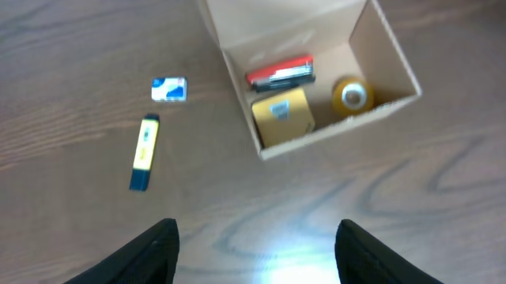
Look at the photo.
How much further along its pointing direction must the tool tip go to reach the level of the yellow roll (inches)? 11.4 inches.
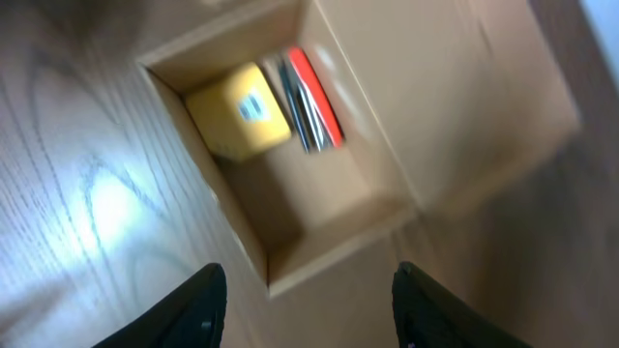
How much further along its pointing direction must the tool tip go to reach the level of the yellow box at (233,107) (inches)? 9.1 inches.
